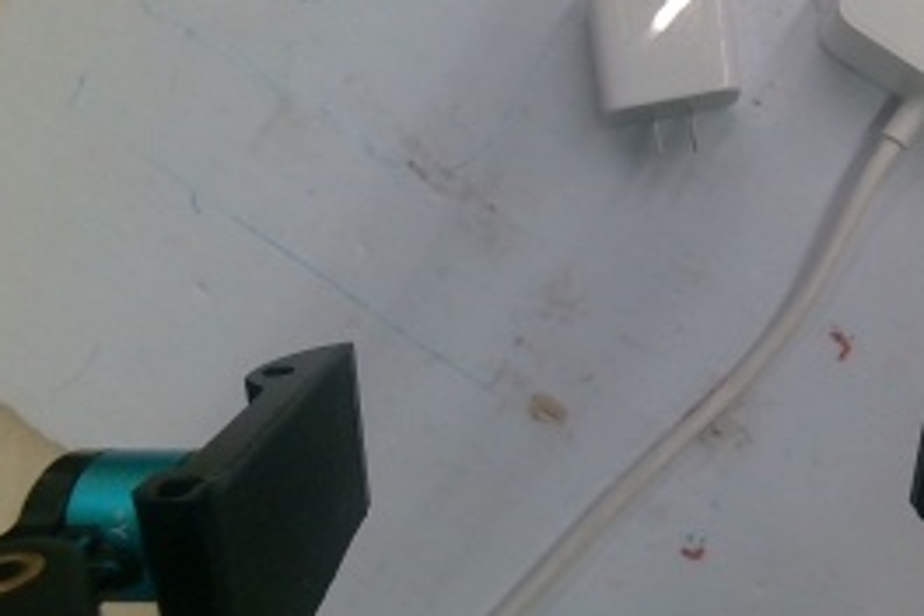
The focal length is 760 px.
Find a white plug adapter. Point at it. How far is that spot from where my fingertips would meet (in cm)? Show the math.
Where the fingertips would meet: pixel (642, 395), depth ≈ 11.2 cm
White plug adapter: pixel (659, 1), depth ≈ 24.7 cm
Forward = object depth − fingertip depth = 24.7 − 11.2 = 13.5 cm
Right of the fingertips ≈ 1.8 cm
Down from the fingertips ≈ -12.6 cm
Distance = √(forward² + right² + down²) = √(13.5² + 1.8² + (-12.6)²) = 18.6 cm
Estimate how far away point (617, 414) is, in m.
0.29
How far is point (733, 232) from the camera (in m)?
0.28
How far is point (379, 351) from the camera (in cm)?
30.3
